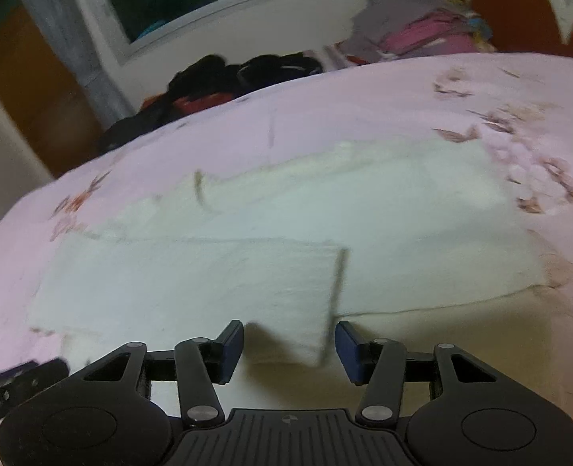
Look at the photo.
[request] How far is the spot at (275, 99) from me, looking through this camera in mm?
[reply] 397 millimetres
[request] Depth to the spot at (115, 372), please. (in mm)
[reply] 71 millimetres
[request] depth of the spot at (392, 379)
(in mm)
[reply] 69 millimetres
